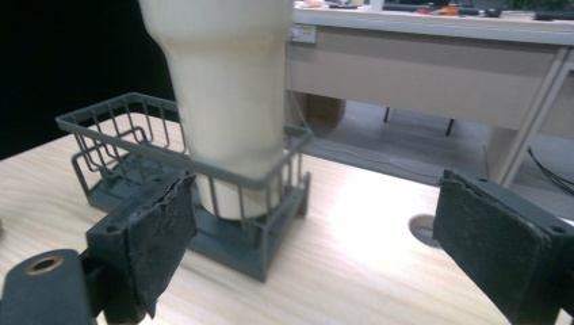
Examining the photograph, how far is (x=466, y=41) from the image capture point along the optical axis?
3.912 ft

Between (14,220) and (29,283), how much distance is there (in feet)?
1.15

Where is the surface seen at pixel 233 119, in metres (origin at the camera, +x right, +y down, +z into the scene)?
(-0.036, -0.029, 0.199)

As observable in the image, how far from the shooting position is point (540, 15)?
122.2 centimetres

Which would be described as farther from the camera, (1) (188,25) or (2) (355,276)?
(2) (355,276)

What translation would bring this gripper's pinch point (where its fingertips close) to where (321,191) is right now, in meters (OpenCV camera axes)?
(0.034, 0.029, 0.246)

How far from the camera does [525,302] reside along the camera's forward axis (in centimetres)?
6.4

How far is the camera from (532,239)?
6.1cm

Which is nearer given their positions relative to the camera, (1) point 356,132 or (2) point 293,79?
(2) point 293,79

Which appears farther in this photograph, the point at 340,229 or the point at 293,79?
the point at 293,79

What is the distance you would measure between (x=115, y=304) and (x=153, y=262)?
0.01 meters

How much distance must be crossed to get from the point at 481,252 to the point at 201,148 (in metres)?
0.18

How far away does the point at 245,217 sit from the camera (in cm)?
23.6

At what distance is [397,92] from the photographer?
4.643ft

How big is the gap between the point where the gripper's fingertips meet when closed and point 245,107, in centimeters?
10.0

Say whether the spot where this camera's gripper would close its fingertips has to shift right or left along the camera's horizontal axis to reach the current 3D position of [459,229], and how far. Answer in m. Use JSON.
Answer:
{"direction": "right", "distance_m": 0.040}

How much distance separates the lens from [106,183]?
0.33m

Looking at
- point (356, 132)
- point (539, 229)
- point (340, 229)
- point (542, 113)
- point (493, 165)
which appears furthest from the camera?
point (356, 132)

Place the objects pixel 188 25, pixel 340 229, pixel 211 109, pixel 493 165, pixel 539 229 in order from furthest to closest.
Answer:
1. pixel 493 165
2. pixel 340 229
3. pixel 211 109
4. pixel 188 25
5. pixel 539 229

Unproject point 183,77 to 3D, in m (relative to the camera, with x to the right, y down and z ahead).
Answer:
(-0.066, -0.054, 0.189)

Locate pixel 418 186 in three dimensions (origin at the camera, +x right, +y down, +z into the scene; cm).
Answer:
(16.8, 3.0, 37.3)

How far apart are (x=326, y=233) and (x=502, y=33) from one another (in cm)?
126.2

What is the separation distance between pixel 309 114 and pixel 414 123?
78.7cm

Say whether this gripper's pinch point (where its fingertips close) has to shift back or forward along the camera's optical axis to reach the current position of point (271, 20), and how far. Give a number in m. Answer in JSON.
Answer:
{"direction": "forward", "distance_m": 0.056}

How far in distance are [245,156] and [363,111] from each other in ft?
7.34

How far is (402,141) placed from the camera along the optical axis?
6.256ft

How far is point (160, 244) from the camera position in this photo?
0.07 meters
